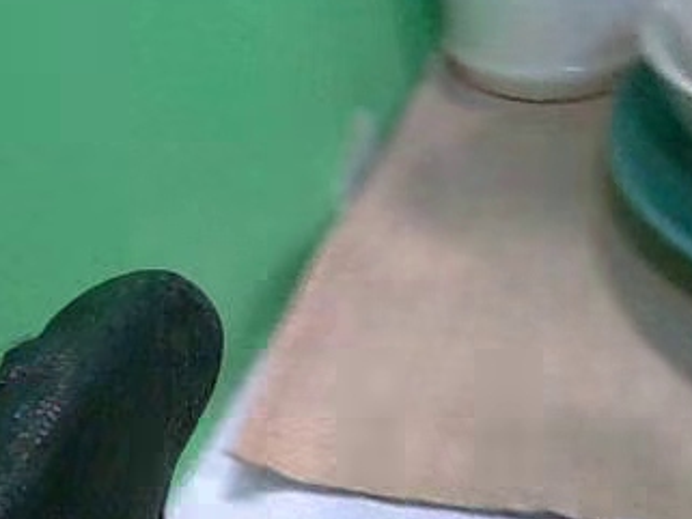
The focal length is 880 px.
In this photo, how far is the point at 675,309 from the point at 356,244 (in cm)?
11.9

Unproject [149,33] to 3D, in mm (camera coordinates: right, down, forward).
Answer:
(-53, -62, 244)

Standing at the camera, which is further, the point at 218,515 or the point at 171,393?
the point at 218,515

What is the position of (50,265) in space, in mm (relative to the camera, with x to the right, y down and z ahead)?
(-72, 2, 221)

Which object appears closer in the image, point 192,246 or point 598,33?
point 192,246

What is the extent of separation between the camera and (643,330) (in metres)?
0.280

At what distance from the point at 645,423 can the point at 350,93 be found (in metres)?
0.176

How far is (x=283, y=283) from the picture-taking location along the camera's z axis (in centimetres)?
32.1

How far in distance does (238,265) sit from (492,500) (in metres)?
0.112

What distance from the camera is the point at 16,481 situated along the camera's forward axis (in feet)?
0.210

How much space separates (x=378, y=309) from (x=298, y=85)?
8.6cm

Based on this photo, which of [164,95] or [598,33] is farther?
[598,33]

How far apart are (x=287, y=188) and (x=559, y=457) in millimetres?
134

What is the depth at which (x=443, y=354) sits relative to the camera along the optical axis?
0.290 meters

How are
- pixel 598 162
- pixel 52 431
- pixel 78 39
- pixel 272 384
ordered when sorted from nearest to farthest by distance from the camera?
pixel 52 431 < pixel 78 39 < pixel 272 384 < pixel 598 162

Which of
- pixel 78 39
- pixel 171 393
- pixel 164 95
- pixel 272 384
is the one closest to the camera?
pixel 171 393

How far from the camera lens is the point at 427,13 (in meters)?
0.418

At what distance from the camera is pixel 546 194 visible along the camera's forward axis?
34.0cm

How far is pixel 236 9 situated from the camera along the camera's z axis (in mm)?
280

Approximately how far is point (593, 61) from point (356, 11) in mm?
109

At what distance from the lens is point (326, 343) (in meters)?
0.302

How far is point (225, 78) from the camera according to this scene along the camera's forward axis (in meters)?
0.278

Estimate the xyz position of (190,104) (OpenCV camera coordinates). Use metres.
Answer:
(-0.046, -0.046, 0.264)
